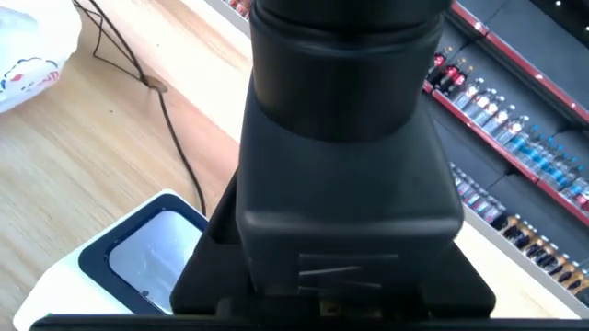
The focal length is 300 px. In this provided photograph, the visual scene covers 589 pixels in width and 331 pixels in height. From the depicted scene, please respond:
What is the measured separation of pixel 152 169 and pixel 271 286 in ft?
1.12

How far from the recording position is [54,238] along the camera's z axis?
23.4 cm

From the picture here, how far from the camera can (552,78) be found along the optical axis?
1.74 m

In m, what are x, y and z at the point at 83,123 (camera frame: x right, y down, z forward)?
(-0.245, -0.049, 0.346)

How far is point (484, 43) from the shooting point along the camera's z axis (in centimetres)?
171.2

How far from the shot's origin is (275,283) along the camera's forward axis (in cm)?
6.7

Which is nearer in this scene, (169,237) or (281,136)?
(281,136)

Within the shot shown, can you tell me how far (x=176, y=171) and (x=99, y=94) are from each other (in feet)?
0.50

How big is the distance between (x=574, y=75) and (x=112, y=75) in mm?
2314

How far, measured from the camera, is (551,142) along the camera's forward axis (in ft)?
5.51

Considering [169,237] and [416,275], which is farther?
[169,237]

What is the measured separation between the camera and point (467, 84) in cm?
168.1

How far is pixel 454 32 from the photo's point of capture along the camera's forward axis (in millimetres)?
1766

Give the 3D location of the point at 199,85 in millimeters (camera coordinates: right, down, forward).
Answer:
(-168, -143, 530)

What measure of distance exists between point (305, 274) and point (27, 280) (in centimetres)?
23.7

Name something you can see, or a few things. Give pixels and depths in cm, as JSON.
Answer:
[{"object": "scanner", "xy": [138, 257], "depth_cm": 21.1}, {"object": "bottle", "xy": [461, 97], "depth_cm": 166.5}]

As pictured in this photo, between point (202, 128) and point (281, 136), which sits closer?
point (281, 136)

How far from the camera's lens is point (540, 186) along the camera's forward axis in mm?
1706
